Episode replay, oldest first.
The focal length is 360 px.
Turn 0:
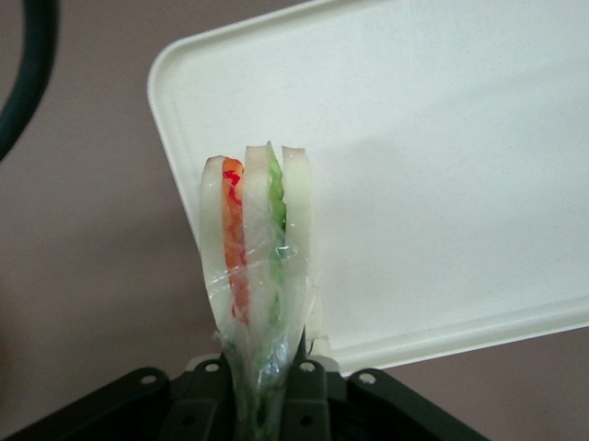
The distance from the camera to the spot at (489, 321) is 28cm.
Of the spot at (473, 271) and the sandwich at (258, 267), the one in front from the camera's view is the sandwich at (258, 267).
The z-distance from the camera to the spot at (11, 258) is 28cm.
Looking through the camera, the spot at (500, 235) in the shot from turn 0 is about 26cm away.
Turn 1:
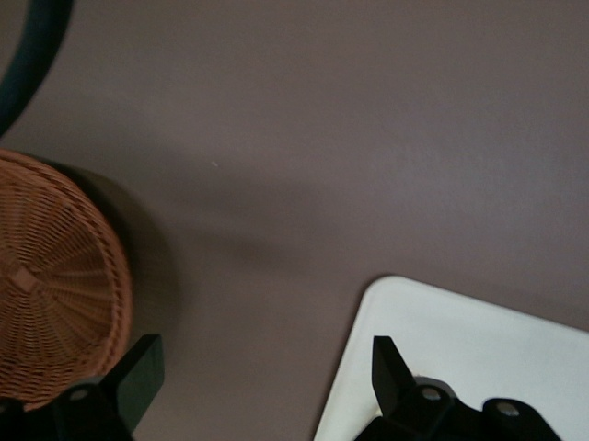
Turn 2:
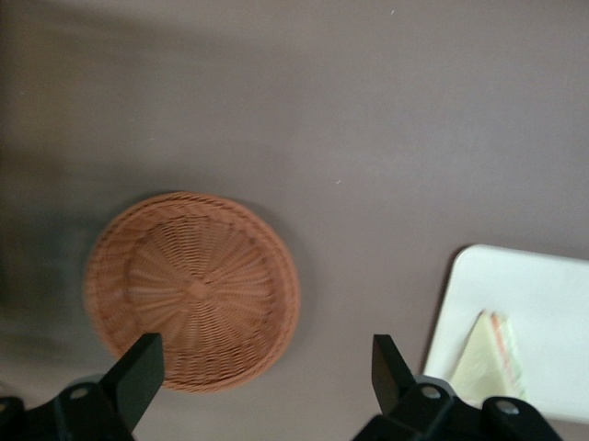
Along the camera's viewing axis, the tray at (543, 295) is 55cm out.
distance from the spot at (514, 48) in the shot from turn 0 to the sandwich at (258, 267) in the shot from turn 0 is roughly 23cm
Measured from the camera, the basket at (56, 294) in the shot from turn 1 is 41cm away.
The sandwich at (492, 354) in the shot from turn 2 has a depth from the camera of 57cm.
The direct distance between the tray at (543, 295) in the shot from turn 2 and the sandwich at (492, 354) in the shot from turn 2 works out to 12cm.
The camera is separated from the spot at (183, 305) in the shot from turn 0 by 29cm.
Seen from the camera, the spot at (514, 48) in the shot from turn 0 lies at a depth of 23cm.
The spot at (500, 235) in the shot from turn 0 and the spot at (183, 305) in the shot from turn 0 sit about 25cm from each other.
